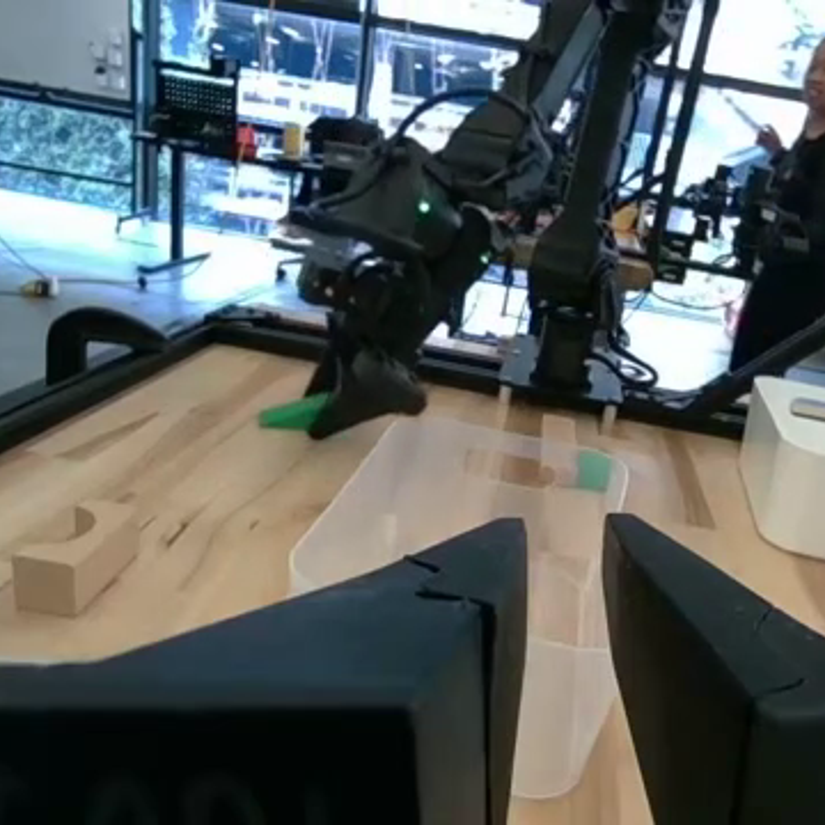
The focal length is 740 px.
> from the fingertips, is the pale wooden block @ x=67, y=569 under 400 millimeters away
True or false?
true
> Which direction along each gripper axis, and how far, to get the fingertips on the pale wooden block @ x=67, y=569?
left 212 millimeters; down 128 millimeters; forward 203 millimeters
